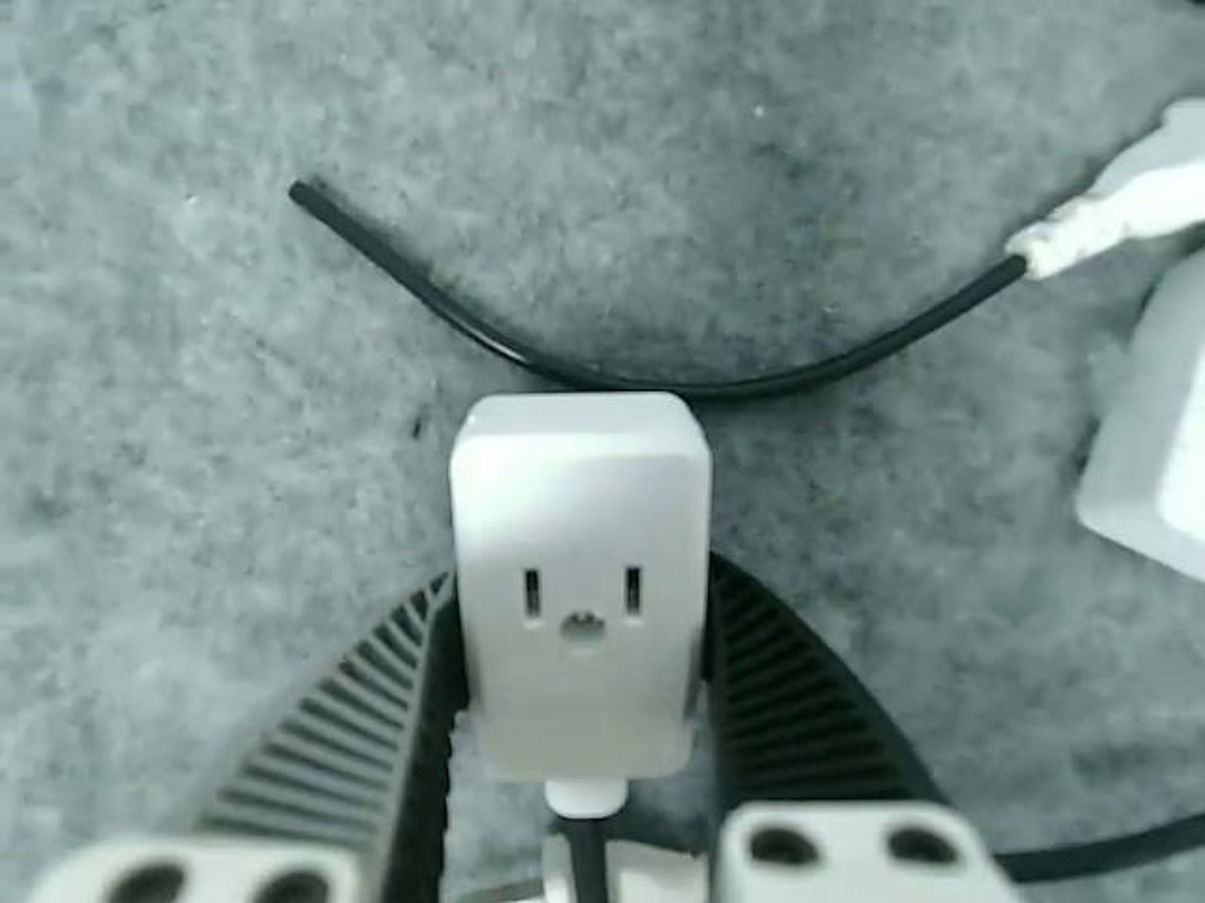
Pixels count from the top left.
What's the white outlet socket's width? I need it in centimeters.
3.1 centimeters.

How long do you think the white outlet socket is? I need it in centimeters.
5.2 centimeters.

